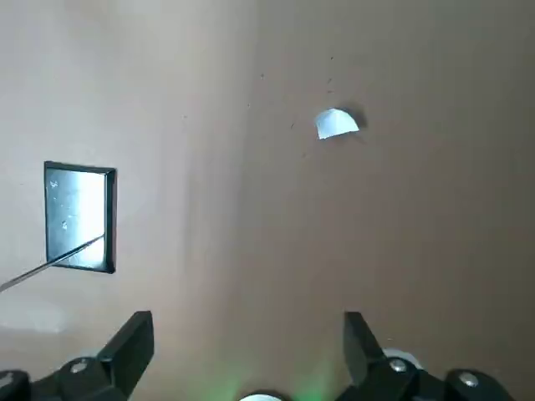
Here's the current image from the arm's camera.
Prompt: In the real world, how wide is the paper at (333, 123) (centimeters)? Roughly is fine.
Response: 6

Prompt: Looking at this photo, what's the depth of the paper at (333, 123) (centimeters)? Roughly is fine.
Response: 56

